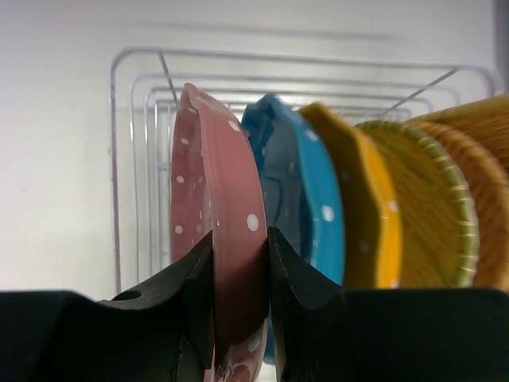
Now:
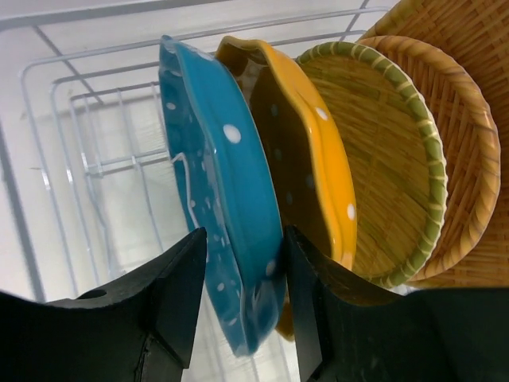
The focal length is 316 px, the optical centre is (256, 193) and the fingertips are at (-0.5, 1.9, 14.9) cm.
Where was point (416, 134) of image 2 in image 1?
[455, 228]
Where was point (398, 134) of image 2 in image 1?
[440, 219]
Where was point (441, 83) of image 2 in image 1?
[486, 186]
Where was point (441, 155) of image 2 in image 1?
[474, 252]
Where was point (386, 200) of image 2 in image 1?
[415, 266]
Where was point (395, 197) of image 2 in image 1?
[422, 266]
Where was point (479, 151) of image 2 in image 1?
[502, 253]
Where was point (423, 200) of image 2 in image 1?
[446, 277]
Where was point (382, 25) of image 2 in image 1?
[447, 116]
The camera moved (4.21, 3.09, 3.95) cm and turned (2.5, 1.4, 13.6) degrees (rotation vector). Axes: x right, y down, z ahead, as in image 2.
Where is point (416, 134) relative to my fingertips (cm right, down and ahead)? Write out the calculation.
In image 1: (455, 228)
Lens distortion: small
With the camera's turn undone = (455, 228) rotated by (-2.5, -1.4, -13.6) degrees = (449, 195)
Shift in y = 195 - 134 = 61 px
Pixels from centre = 195 - 193 = 2 px
Depth = (focal length * move down - pixels from centre * move ahead) / shift = (316 * 3.09 - 2 * 3.95) / 61 = (976.44 - 7.9) / 61 = 968.54 / 61 = 15.9 cm
Right of the camera: about 8.2 cm
Down from the camera: about -3.0 cm
From the fingertips = (right, down, depth) - fingertips = (8.2, -3.0, 15.9) - (-0.5, 1.9, 14.9) = (8.7, -4.9, 1.0) cm
If I closed now, would that point be between the fingertips? no
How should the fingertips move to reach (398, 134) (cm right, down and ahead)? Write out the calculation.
In image 1: (440, 219)
Lens distortion: small
With the camera's turn undone = (440, 219) rotated by (-2.5, -1.4, -13.6) degrees = (433, 190)
Shift in y = 190 - 134 = 56 px
Pixels from centre = 190 - 193 = -3 px
Depth = (focal length * move down - pixels from centre * move ahead) / shift = (316 * 3.09 - (-3) * 3.95) / 56 = (976.44 - (-11.85)) / 56 = 988.29 / 56 = 17.6 cm
Right of the camera = (x - centre x) * depth / focal length = (398 - 256) * 17.6 / 316 = 7.9 cm
Down from the camera = (y - centre y) * depth / focal length = (134 - 193) * 17.6 / 316 = -3.3 cm
From the fingertips = (right, down, depth) - fingertips = (7.9, -3.3, 17.6) - (-0.5, 1.9, 14.9) = (8.4, -5.2, 2.7) cm
If I closed now, would that point be between the fingertips? no
